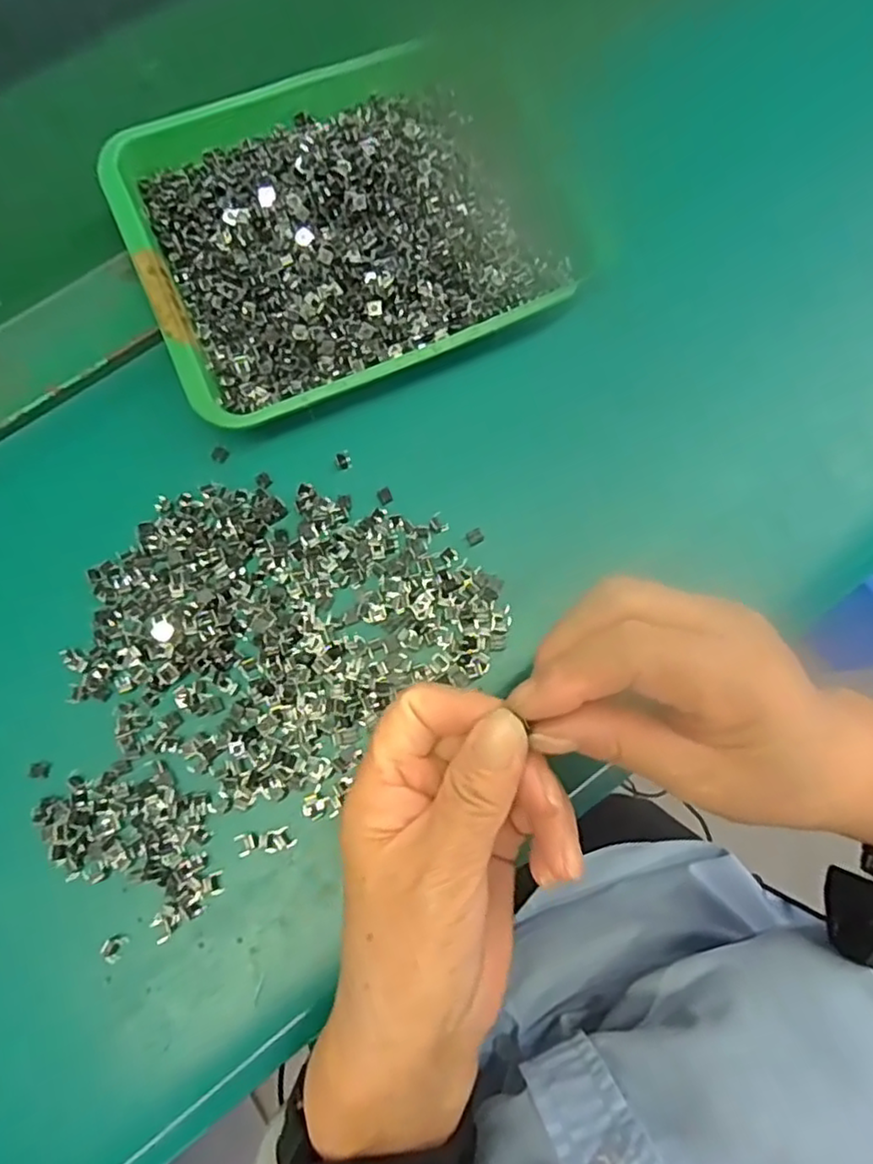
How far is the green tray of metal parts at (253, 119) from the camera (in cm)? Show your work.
Endpoints: (217, 427), (578, 280)
Real size ~ 19.8 cm
Size in pixels = sqrt((578 - 217)**2 + (427 - 280)**2) = 390 px
Focal length ~ 660 px
Depth = focal length * real size / size in pixels = 660 * 19.8 / 390 = 33.5 cm
